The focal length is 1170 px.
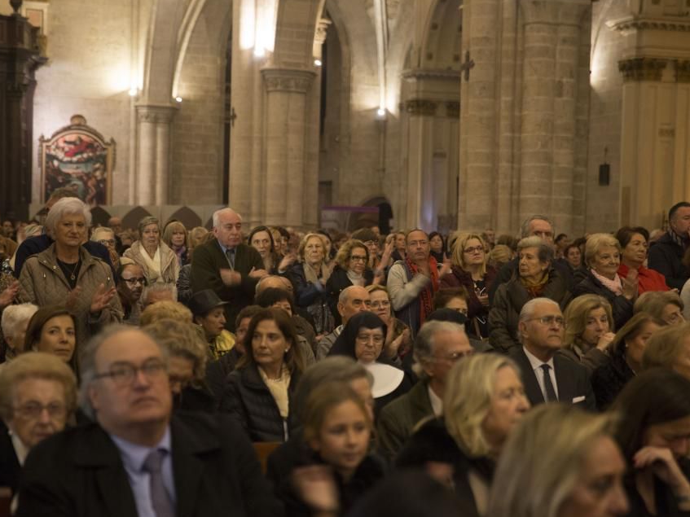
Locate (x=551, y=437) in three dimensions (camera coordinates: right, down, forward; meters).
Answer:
(0.48, 0.42, 2.71)

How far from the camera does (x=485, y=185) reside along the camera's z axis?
15.2 meters

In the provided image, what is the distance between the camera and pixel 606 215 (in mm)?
22594

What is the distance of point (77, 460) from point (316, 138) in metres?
20.5

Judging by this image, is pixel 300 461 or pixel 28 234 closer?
pixel 300 461

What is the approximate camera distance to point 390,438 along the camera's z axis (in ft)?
16.8

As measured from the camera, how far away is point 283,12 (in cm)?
2294

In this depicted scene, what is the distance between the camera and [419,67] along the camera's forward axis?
26038mm

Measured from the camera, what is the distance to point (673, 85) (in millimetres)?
21528

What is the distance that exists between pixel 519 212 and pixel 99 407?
11.8 meters

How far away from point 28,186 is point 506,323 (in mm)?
22253

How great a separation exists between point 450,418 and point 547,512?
1436 millimetres

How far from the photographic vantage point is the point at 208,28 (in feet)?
110

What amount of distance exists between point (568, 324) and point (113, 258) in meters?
5.03

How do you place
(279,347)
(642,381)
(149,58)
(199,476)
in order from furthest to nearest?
1. (149,58)
2. (279,347)
3. (642,381)
4. (199,476)

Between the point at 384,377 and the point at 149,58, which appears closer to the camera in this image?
the point at 384,377

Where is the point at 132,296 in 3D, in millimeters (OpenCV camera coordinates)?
(-1627, 293, 8925)

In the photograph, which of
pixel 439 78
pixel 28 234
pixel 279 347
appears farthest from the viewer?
pixel 439 78

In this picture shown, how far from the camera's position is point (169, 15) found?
103 feet

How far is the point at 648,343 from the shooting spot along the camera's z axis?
5.72m

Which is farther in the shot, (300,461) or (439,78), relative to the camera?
(439,78)

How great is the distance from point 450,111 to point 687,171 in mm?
6798

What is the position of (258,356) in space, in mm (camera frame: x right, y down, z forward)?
(-447, 506, 6040)
